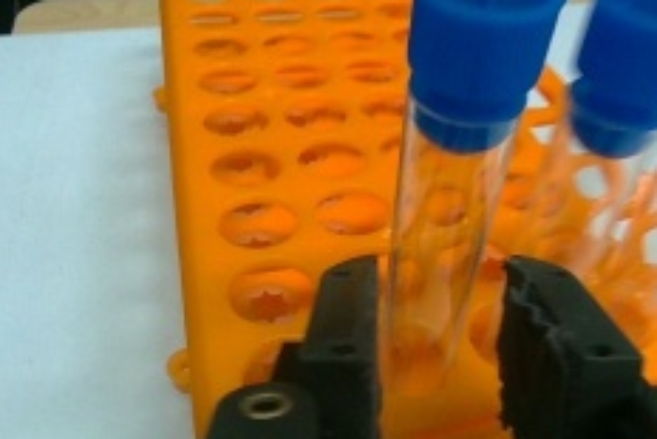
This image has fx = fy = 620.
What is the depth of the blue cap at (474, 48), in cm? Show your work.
Physical size ≈ 1.5 cm
Edge pixels: (409, 44), (544, 54)
Apparent size = √((544 − 409)² + (54 − 44)²) = 135 px
Depth = focal length × physical size / apparent size = 620 × 1.5 / 135 = 6.9 cm
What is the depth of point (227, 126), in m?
0.176
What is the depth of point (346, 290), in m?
0.091
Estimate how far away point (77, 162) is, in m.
0.234
